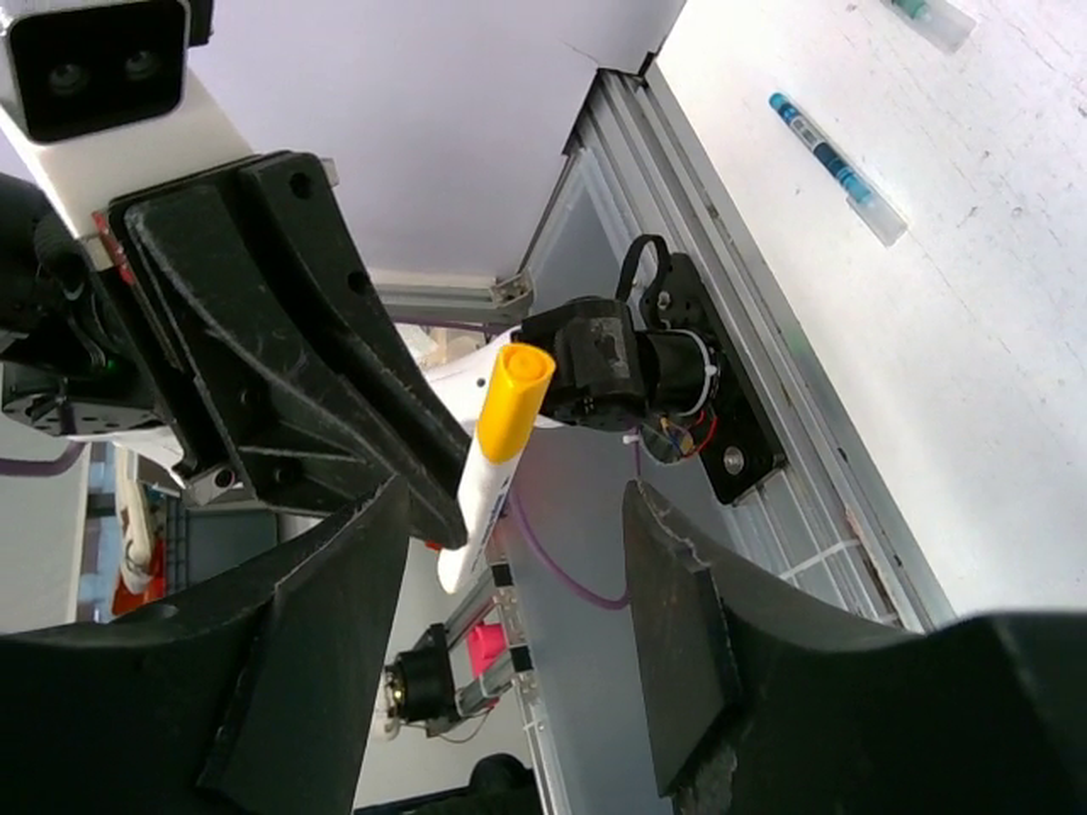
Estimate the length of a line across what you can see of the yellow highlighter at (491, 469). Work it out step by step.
Actual span: about 1.2 cm
Edges: (466, 460), (512, 477)
Span in pixels = sqrt((512 - 466)^2 + (477 - 460)^2) = 49 px
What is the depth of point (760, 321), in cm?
46.9
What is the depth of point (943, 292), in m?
0.344
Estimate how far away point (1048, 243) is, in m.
0.299
